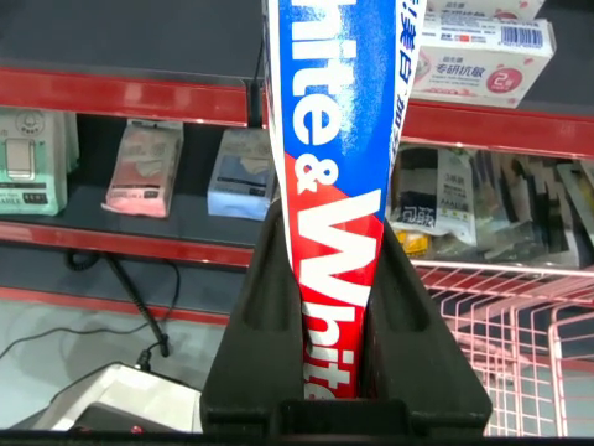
<question>Distance of the spot at (100, 258) from the lens? Report lengths in centimeters. Roughly is fine. Don't use digits.</question>
<answer>One hundred eleven centimetres.</answer>
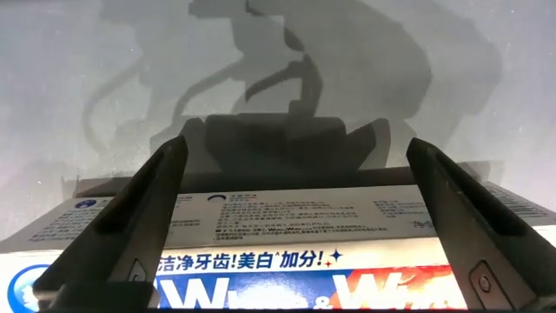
<question>Distance of the spot at (89, 76) from the lens? Report lengths in centimeters. Roughly is fine. Don't use digits.</question>
<answer>Fourteen centimetres.</answer>
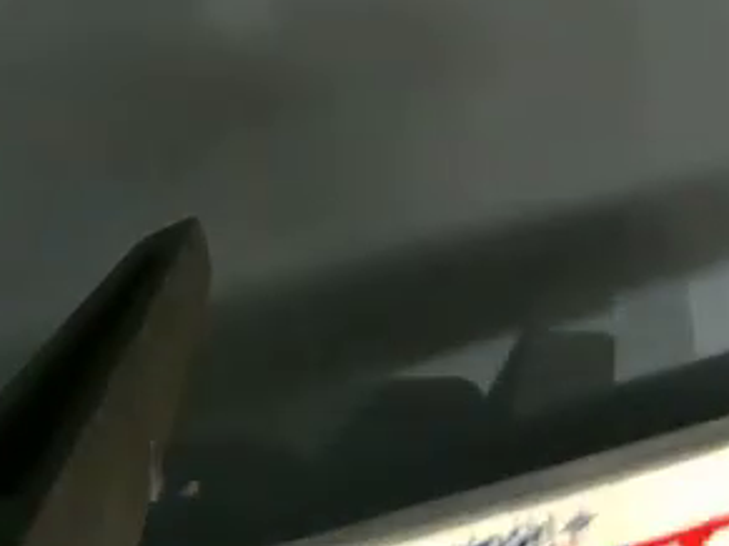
<question>Distance of the spot at (331, 171) from the lens? Report lengths in centimeters. Roughly is fine. Don't use digits.</question>
<answer>Seventeen centimetres.</answer>
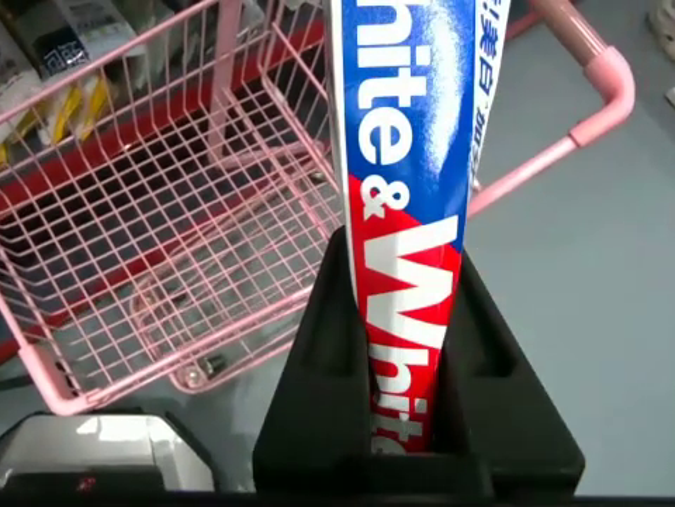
<question>Distance of the spot at (601, 283) from the lens? Report lengths in centimeters. Roughly is fine. Don't use digits.</question>
<answer>One hundred thirty-five centimetres.</answer>
